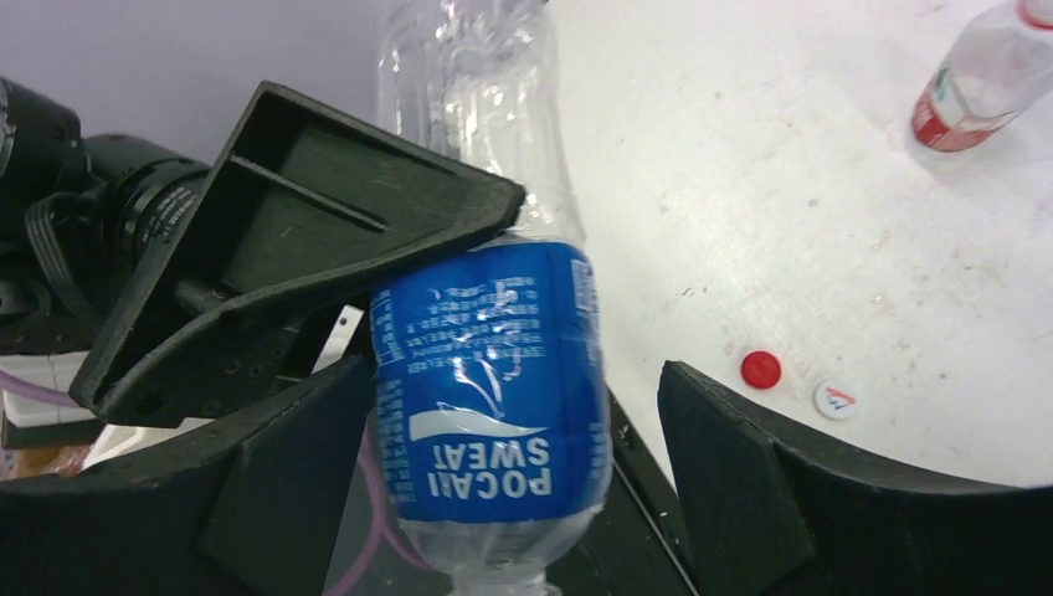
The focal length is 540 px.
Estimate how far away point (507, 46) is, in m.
0.168
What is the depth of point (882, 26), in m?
0.464
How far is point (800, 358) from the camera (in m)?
0.445
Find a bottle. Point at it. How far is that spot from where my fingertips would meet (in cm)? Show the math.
Where the fingertips would meet: pixel (511, 363), depth ≈ 14.9 cm
Bottle: pixel (992, 77), depth ≈ 33.3 cm
Ahead = object depth - fingertip depth = 33.3 - 14.9 = 18.4 cm
Right of the fingertips ≈ 29.7 cm
Down from the fingertips ≈ -15.6 cm
Total distance = sqrt(ahead^2 + right^2 + down^2) = sqrt(18.4^2 + 29.7^2 + (-15.6)^2) = 38.3 cm
